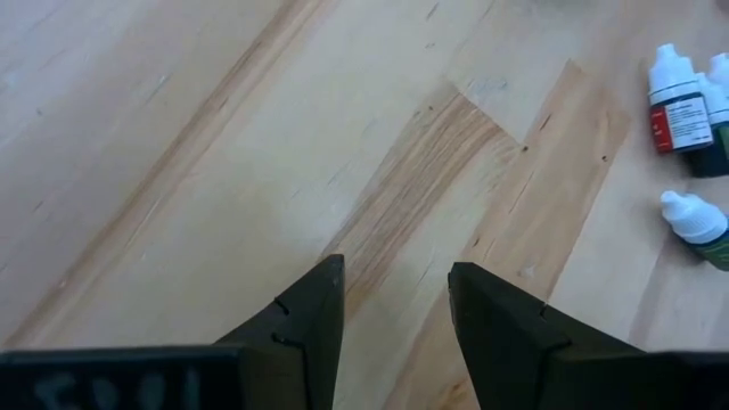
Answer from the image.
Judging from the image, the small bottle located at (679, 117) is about 0.048 m long.
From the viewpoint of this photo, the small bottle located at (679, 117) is 0.157 m away.
